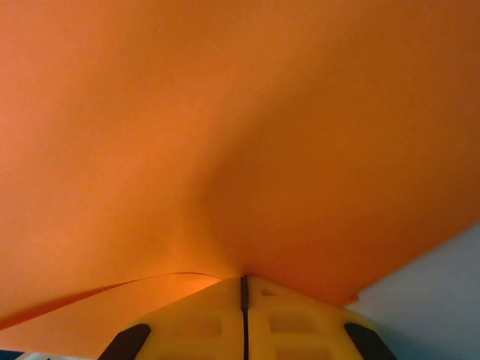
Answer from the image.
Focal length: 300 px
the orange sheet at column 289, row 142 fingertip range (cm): 5.0
